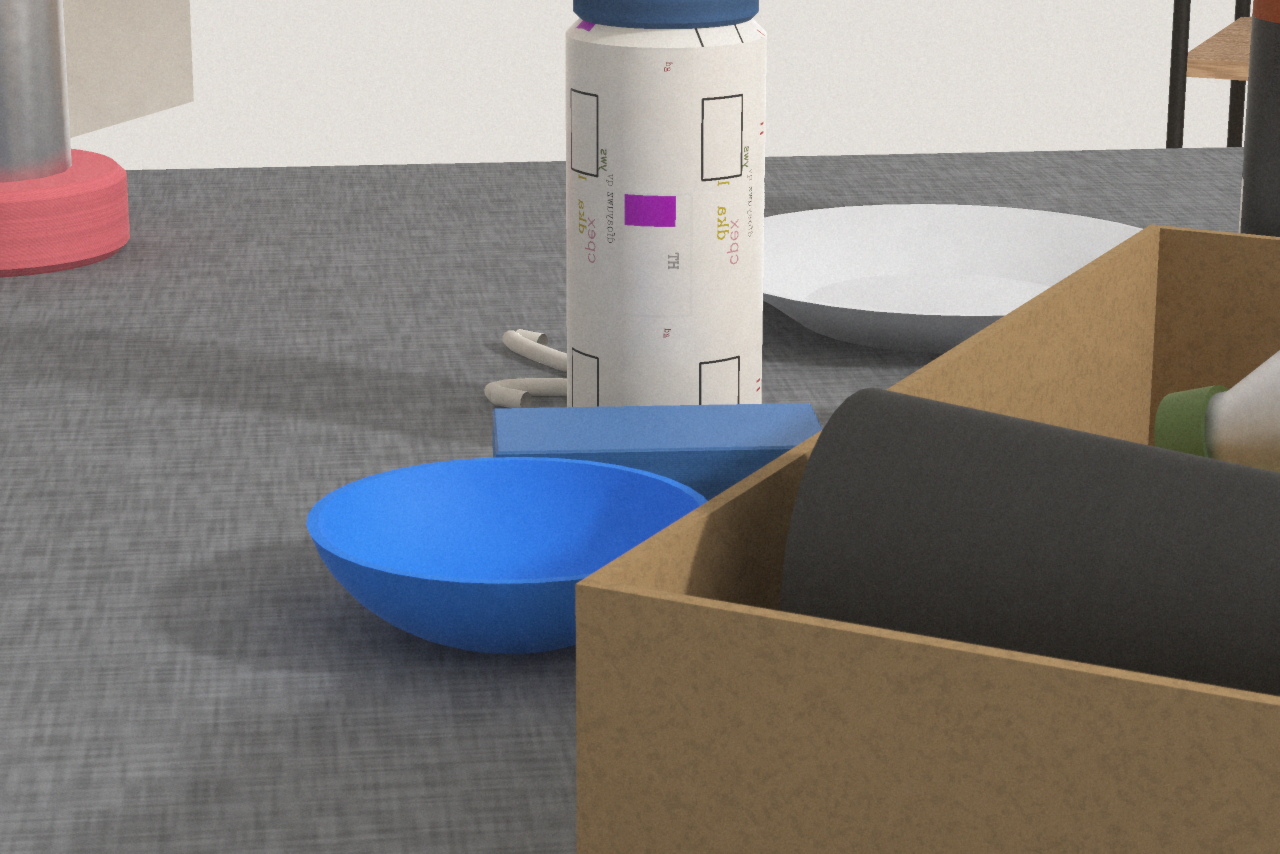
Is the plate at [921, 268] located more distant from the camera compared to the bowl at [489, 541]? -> Yep.
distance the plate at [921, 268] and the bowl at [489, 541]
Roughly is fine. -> Approx. 392 millimeters.
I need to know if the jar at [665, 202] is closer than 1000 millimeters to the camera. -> Yep.
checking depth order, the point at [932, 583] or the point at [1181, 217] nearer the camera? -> The point at [932, 583].
